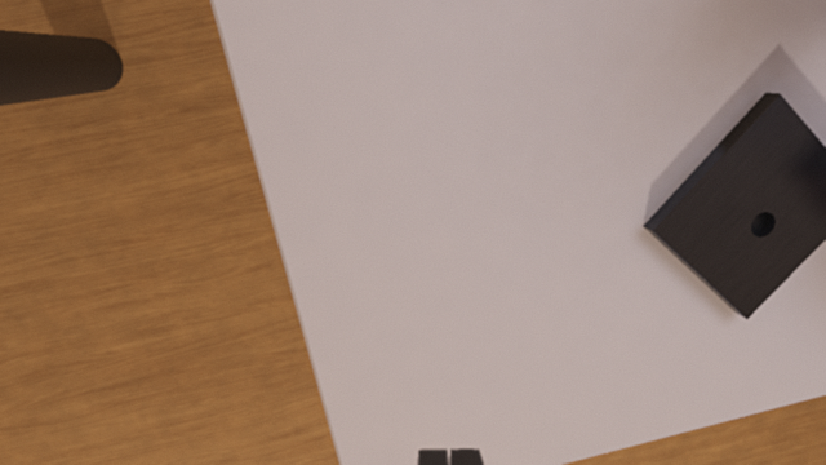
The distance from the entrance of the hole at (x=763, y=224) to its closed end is 0.008 meters.
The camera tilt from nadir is 19 degrees.
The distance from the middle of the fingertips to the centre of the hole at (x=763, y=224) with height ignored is 0.246 meters.
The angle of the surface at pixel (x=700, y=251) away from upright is 90 degrees.
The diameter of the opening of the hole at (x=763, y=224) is 0.017 meters.
